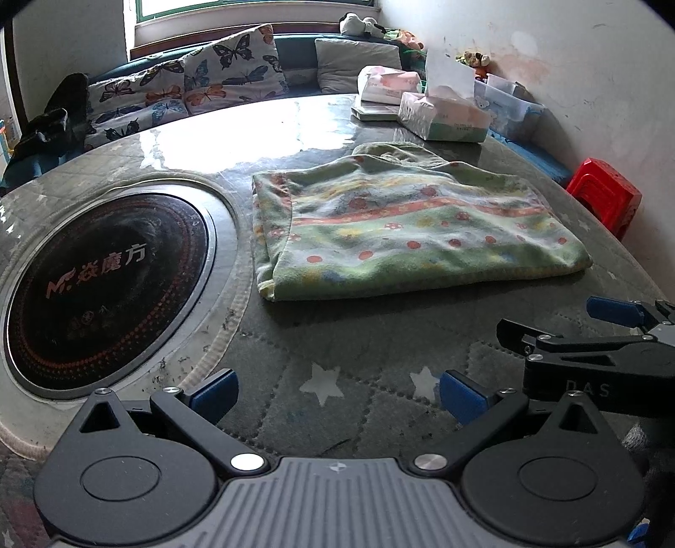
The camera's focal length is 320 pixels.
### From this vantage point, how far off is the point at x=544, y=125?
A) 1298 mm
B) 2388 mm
A

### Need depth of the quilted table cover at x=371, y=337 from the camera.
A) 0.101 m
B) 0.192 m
B

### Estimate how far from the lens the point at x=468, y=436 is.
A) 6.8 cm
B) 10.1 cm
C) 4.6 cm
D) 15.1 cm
A

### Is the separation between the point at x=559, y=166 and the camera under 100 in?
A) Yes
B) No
A

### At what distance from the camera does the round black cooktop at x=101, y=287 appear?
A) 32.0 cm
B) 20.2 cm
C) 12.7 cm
B

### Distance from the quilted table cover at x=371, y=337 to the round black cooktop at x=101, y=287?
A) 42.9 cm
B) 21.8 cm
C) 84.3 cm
B

